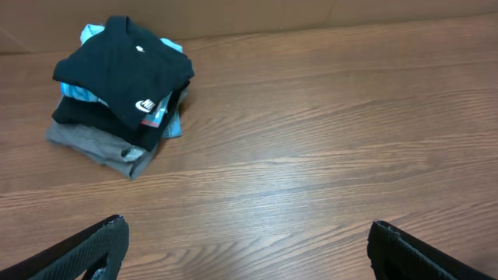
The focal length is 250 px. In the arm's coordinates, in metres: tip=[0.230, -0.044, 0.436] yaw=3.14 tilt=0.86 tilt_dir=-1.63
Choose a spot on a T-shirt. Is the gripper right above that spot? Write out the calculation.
T-shirt: pixel (123, 65)
Where the gripper would land: (233, 244)
Error right in the image ≈ -0.198 m
Error up in the image ≈ 0.275 m
Image right, in the arm's axes = (cos(yaw), sin(yaw)) = (cos(3.14), sin(3.14)) = (-1.000, 0.002)
Image up, in the arm's axes = (-sin(yaw), cos(yaw)) = (-0.002, -1.000)
Move = error right × image right + error up × image up = -0.198 × (-1.000, 0.002) + 0.275 × (-0.002, -1.000) = (0.197, -0.275) m
Target = tip + move = (0.230, -0.044) + (0.197, -0.275) = (0.427, -0.319) m
Length of the move = √(0.197² + (-0.275)²) = 0.338 m
Lined up (within 0.02 m)? 0.338 ≥ 0.02, so no
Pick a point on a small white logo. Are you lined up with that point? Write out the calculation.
Small white logo: pixel (144, 105)
Where the gripper would land: (233, 244)
Error right in the image ≈ -0.162 m
Error up in the image ≈ 0.217 m
Image right, in the arm's axes = (cos(yaw), sin(yaw)) = (cos(3.14), sin(3.14)) = (-1.000, 0.002)
Image up, in the arm's axes = (-sin(yaw), cos(yaw)) = (-0.002, -1.000)
Move = error right × image right + error up × image up = -0.162 × (-1.000, 0.002) + 0.217 × (-0.002, -1.000) = (0.162, -0.217) m
Target = tip + move = (0.230, -0.044) + (0.162, -0.217) = (0.392, -0.261) m
Length of the move = √(0.162² + (-0.217)²) = 0.271 m
Lined up (within 0.02 m)? 0.271 ≥ 0.02, so no
